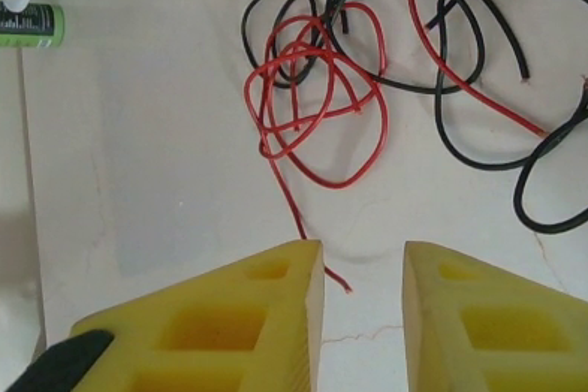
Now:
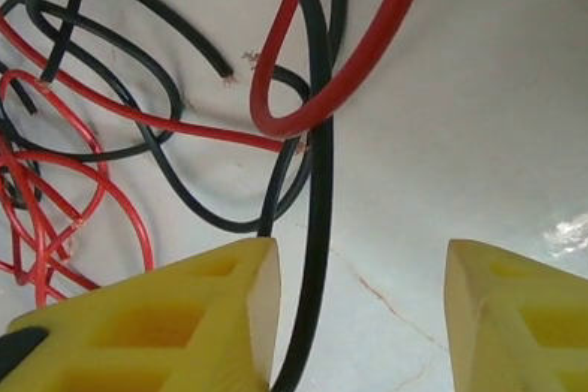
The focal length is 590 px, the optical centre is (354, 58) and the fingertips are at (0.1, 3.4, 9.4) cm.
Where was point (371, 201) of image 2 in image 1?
[574, 186]
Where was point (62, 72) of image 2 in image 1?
[422, 25]
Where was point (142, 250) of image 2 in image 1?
[376, 152]
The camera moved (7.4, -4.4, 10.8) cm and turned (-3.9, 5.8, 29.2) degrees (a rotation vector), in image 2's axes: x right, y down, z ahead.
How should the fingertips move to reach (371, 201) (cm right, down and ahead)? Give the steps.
In image 1: (574, 186)
Lens distortion: small
Corrected for the turn = (574, 186) rotated by (3.9, -5.8, -29.2) degrees = (532, 39)
Shift in y = 39 - 201 = -162 px
Pixels from centre = 39 - 58 = -19 px
Depth = (focal length * move down - pixels from centre * move ahead) / shift = (590 * (-4.4) - (-19) * 10.8) / (-162) = (-2596 - (-205.2)) / (-162) = -2390.8 / (-162) = 14.8 cm
Right of the camera = (x - centre x) * depth / focal length = (371 - 354) * 14.8 / 590 = 0.4 cm
Down from the camera = (y - centre y) * depth / focal length = (201 - 58) * 14.8 / 590 = 3.6 cm
Offset = (right, down, depth) - fingertips = (0.4, 3.6, 14.8) - (0.1, 3.4, 9.4) = (0.3, 0.2, 5.4) cm
Between the fingers? no
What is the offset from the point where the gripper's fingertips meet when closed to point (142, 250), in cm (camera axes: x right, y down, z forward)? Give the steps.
In image 1: (376, 152)
Lens distortion: small
Corrected for the turn = (376, 152) rotated by (3.9, -5.8, -29.2) degrees = (352, 105)
Shift in x = 352 - 142 = 210 px
Pixels from centre = 352 - 354 = -2 px
Depth = (focal length * move right - pixels from centre * move ahead) / shift = (590 * 7.4 - (-2) * 10.8) / 210 = (4366 - (-21.6)) / 210 = 4387.6 / 210 = 20.9 cm
Right of the camera = (x - centre x) * depth / focal length = (142 - 354) * 20.9 / 590 = -7.5 cm
Down from the camera = (y - centre y) * depth / focal length = (250 - 58) * 20.9 / 590 = 6.8 cm
Offset = (right, down, depth) - fingertips = (-7.5, 6.8, 20.9) - (0.1, 3.4, 9.4) = (-7.6, 3.4, 11.5) cm
Between the fingers? no
